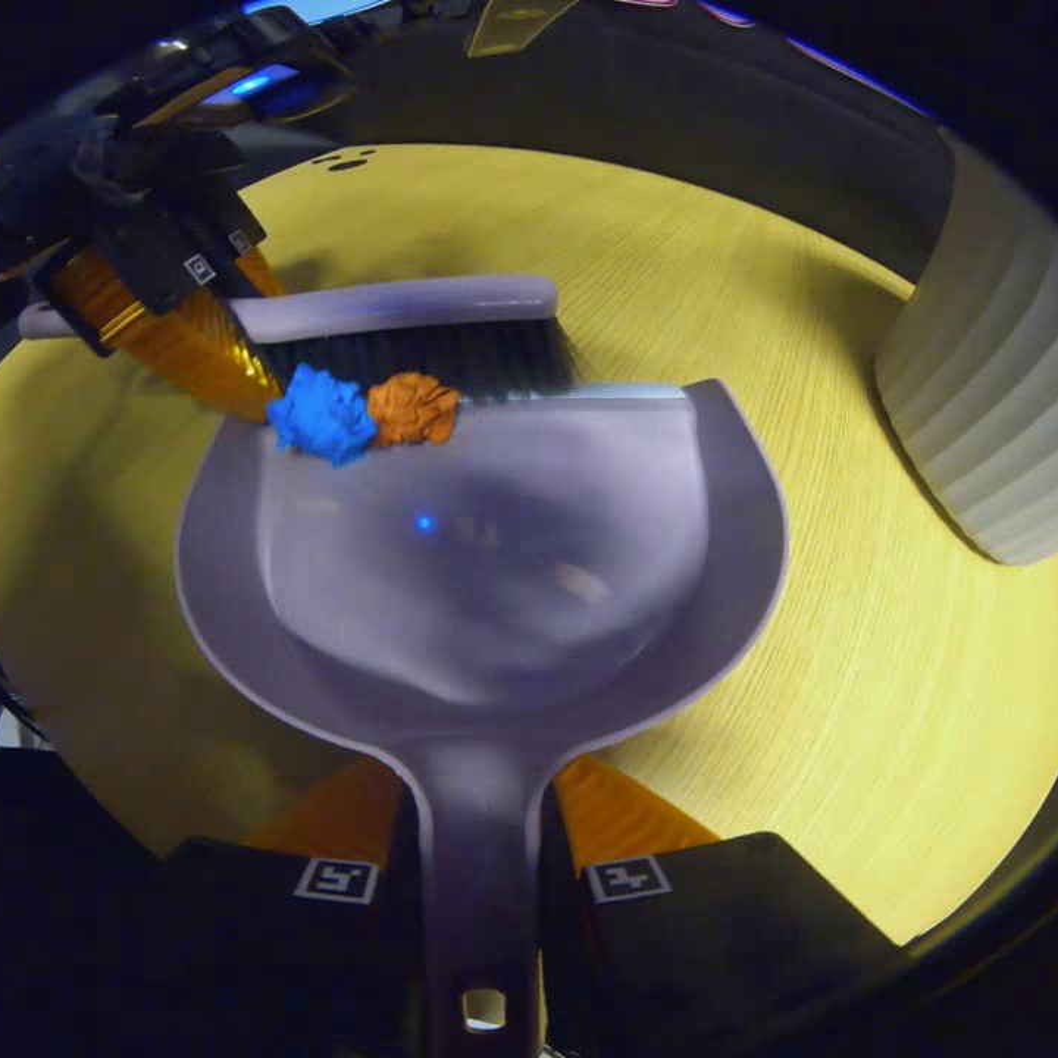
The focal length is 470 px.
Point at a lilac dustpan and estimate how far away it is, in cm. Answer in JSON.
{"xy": [488, 573], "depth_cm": 16.0}
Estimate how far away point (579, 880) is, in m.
0.062
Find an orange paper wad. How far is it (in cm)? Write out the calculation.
Location: (412, 409)
Edges: (367, 411), (458, 405)
Span in pixels = √((458 − 367)² + (411 − 405)²) = 91 px
Physical span ≈ 3.4 cm
Distance = focal length × physical span ÷ span in pixels = 470 × 3.4 ÷ 91 = 17.6 cm
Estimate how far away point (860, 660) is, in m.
0.118
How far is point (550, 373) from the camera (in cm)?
16.9
